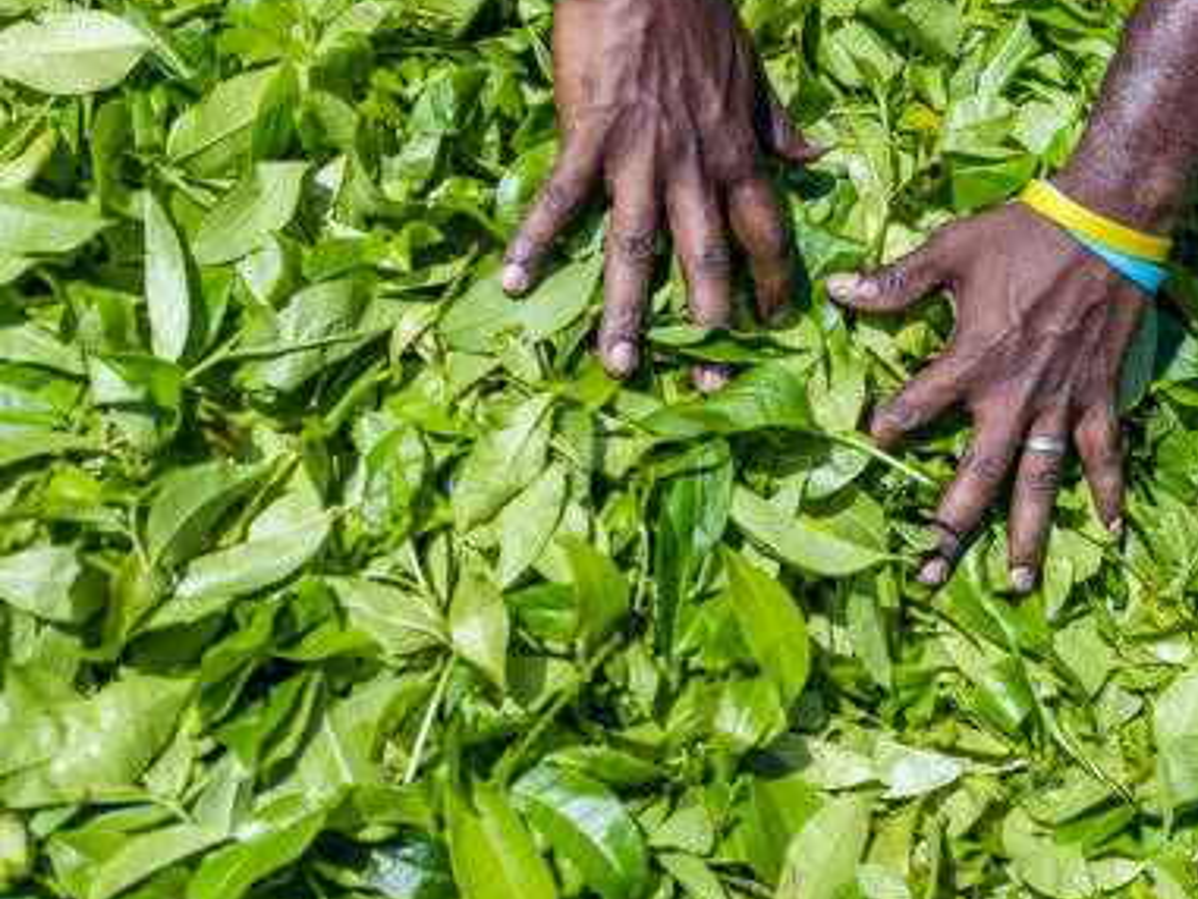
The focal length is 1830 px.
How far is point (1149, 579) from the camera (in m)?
0.82
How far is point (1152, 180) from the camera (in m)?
0.81
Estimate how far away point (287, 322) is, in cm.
74.0
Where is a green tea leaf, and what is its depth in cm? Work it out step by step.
Pixel: (737, 407)
Edges: (646, 425), (806, 394)
Span in the image = sqrt((806 - 646)^2 + (425 - 394)^2) = 163 px
Actual span: about 6.6 cm
Depth = focal length * actual span / span in the image = 1830 * 6.6 / 163 = 74.1 cm
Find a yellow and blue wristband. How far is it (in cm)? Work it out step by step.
Pixel: (1105, 237)
Edges: (1026, 190), (1164, 275)
Span in the image = sqrt((1164 - 1026)^2 + (275 - 190)^2) = 162 px
Actual span: about 7.2 cm
Depth = focal length * actual span / span in the image = 1830 * 7.2 / 162 = 81.3 cm
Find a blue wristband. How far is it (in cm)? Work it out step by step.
Pixel: (1120, 259)
Edges: (1045, 183), (1161, 284)
Span in the image = sqrt((1161 - 1045)^2 + (284 - 183)^2) = 154 px
Actual span: about 6.9 cm
Depth = focal length * actual span / span in the image = 1830 * 6.9 / 154 = 82.0 cm
